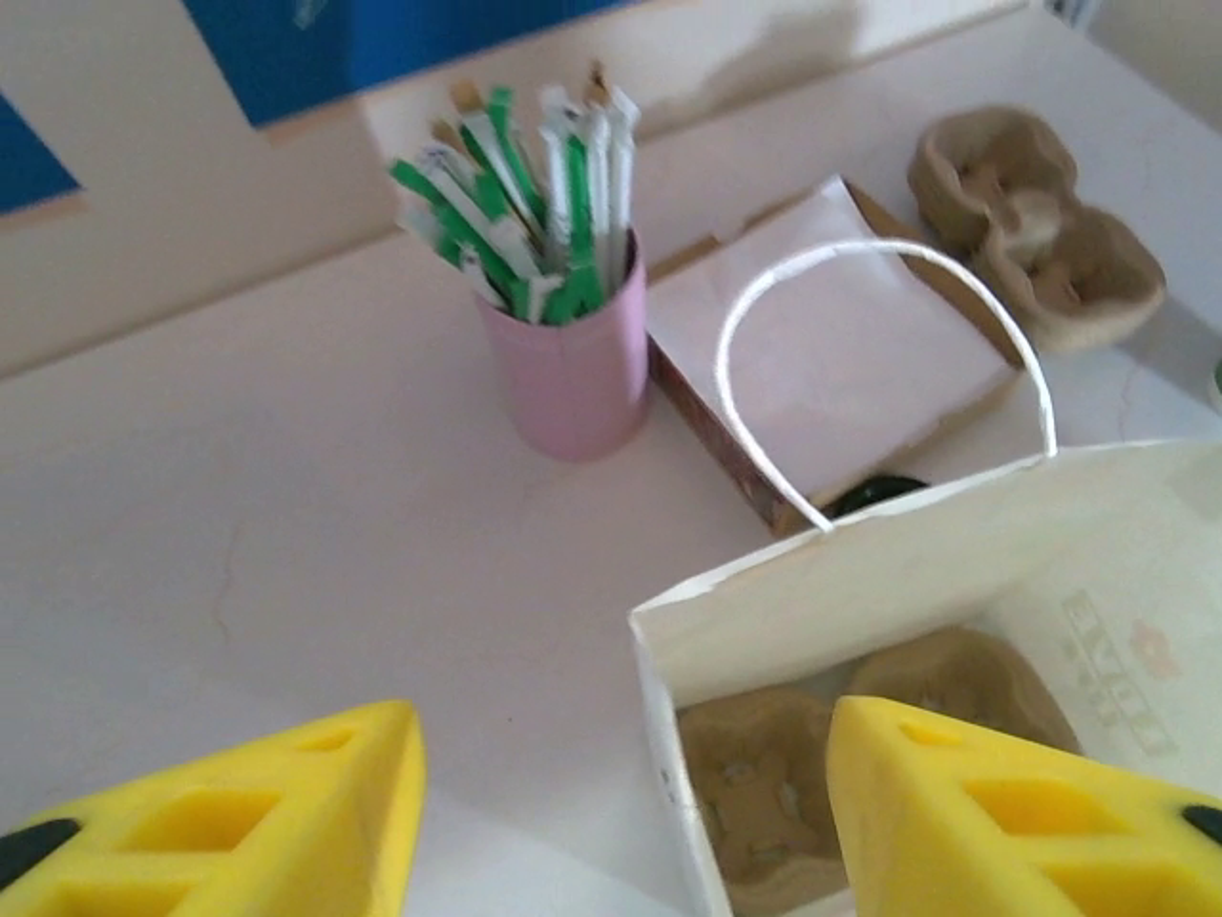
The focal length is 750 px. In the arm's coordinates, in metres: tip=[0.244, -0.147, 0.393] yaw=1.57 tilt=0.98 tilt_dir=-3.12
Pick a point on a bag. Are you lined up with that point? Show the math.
Bag: pixel (917, 554)
Going straight down, the gripper lands at: (652, 864)
Offset right in the picture ≈ 0.108 m
Offset up in the picture ≈ 0.099 m
Picture right, in the arm's axes = (cos(yaw), sin(yaw)) = (cos(1.57), sin(1.57)) = (0.001, 1.000)
Picture up, in the arm's axes = (-sin(yaw), cos(yaw)) = (-1.000, 0.001)
Move = offset right * picture right + offset up * picture up = 0.108 * (0.001, 1.000) + 0.099 * (-1.000, 0.001) = (-0.099, 0.108) m
Target = tip + move = (0.244, -0.147) + (-0.099, 0.108) = (0.145, -0.039) m
Distance to move = sqrt((-0.099)^2 + 0.108^2) = 0.147 m
Lined up (within 0.02 m)? 0.147 >= 0.02, so no
